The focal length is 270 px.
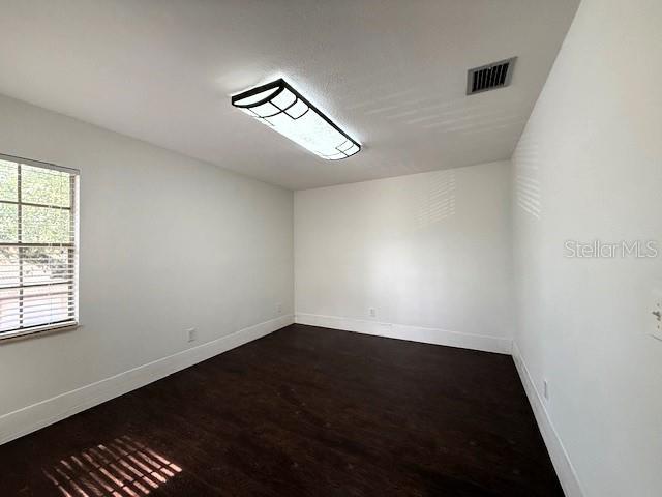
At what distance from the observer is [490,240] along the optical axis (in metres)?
3.46

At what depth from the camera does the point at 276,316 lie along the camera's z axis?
4.48 meters

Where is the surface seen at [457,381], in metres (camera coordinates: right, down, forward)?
(1.30, 1.36, 2.72)

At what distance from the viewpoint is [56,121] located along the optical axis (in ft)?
7.02

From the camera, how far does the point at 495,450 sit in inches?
69.9

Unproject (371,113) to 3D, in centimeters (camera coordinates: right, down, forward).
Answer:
(33, -109, 214)

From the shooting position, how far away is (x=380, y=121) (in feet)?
7.48

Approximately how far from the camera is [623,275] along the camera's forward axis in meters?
0.91

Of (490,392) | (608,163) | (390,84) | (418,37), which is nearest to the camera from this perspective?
(608,163)

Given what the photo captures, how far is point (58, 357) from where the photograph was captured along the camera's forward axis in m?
2.13

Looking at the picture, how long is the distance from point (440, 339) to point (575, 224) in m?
2.79

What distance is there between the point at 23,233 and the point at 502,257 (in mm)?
4727

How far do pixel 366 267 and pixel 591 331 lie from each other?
3.20 meters

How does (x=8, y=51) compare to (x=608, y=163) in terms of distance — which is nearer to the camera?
(x=608, y=163)

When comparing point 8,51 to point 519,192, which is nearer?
point 8,51

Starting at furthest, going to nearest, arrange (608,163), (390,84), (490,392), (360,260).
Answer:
(360,260) > (490,392) > (390,84) > (608,163)

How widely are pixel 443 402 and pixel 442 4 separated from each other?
2785 mm

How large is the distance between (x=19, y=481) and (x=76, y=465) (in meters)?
0.25

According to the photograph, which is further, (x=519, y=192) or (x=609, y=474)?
(x=519, y=192)

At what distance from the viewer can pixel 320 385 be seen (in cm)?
267

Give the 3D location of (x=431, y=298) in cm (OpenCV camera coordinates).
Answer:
(144, 72, 379)

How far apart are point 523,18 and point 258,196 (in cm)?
355

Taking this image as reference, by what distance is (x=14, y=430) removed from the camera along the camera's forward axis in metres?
1.90
